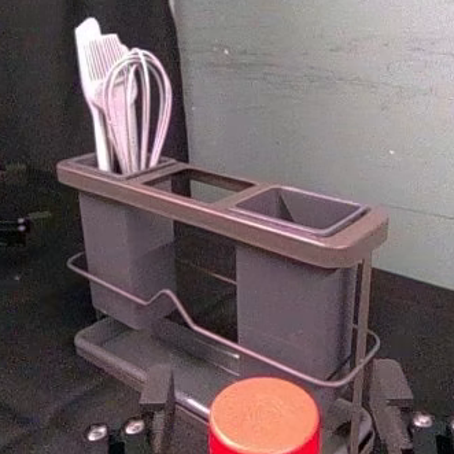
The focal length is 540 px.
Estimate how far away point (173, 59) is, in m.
1.015
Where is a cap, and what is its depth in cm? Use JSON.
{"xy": [265, 428], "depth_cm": 13.5}
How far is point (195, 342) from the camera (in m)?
0.423
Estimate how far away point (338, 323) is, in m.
0.293
